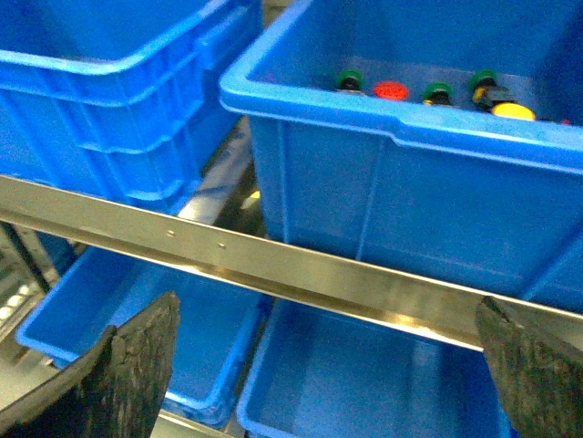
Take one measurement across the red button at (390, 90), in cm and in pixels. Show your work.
Real span ≈ 5.0 cm
Edge pixels: (373, 90), (408, 90)
Span in pixels = 408 - 373 = 35 px
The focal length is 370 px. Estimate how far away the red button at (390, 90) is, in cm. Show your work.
Depth = focal length · real span / span in pixels = 370 · 5.0 / 35 = 52.9 cm
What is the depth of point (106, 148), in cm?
31.4
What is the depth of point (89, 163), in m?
0.329
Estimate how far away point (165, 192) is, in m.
0.352
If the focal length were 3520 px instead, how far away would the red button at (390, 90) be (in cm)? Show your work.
Depth = focal length · real span / span in pixels = 3520 · 5.0 / 35 = 502.9 cm
